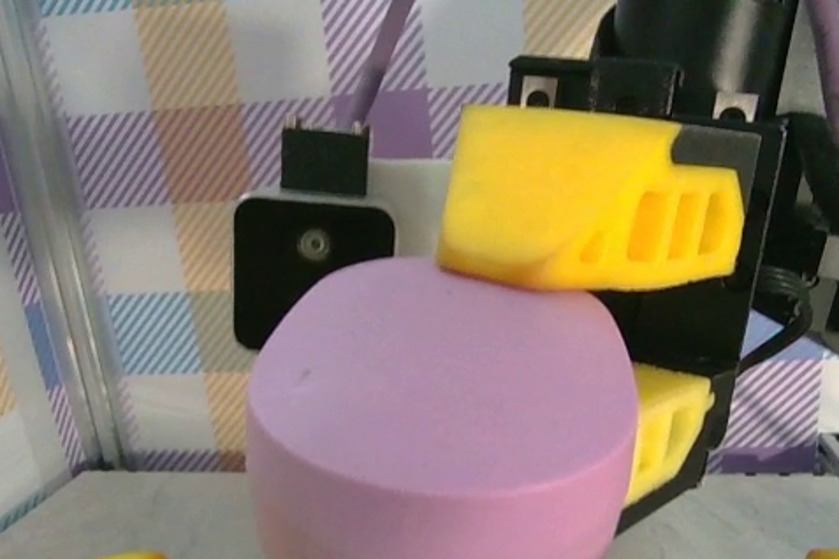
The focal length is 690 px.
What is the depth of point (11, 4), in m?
0.61
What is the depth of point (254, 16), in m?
0.61
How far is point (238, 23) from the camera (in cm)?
61.5
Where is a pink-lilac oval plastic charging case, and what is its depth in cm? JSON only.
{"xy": [444, 417], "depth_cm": 6.4}
